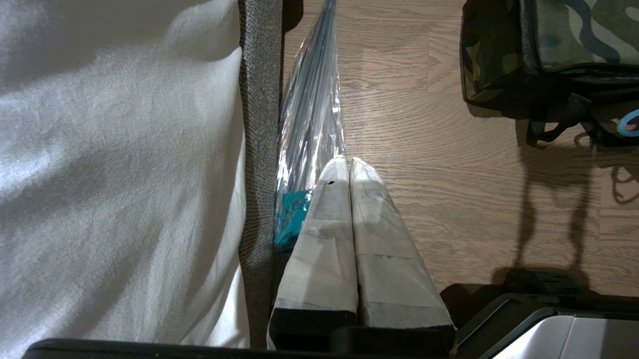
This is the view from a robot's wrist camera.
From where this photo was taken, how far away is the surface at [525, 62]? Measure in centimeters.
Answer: 43.7
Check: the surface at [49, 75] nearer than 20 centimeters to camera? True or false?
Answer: True
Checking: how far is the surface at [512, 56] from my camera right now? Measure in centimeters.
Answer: 45.9
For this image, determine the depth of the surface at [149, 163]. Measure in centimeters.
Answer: 13.2
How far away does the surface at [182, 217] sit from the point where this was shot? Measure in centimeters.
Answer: 15.5
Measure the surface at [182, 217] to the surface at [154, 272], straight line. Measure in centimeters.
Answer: 2.8
